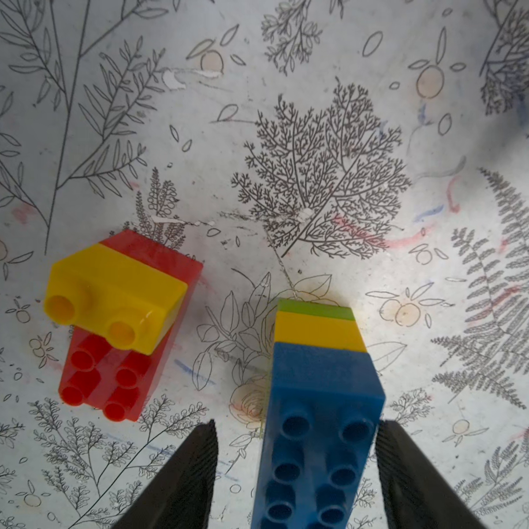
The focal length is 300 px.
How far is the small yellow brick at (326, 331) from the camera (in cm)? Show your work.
True size ≈ 3.0 cm
Edge pixels: (275, 325), (361, 336)
Size in pixels = √((361 − 275)² + (336 − 325)²) = 87 px
Distance from the camera = focal length × true size / size in pixels = 300 × 3.0 / 87 = 10.3 cm
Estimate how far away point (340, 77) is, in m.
0.099
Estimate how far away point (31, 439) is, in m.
0.147
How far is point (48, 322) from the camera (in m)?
0.127
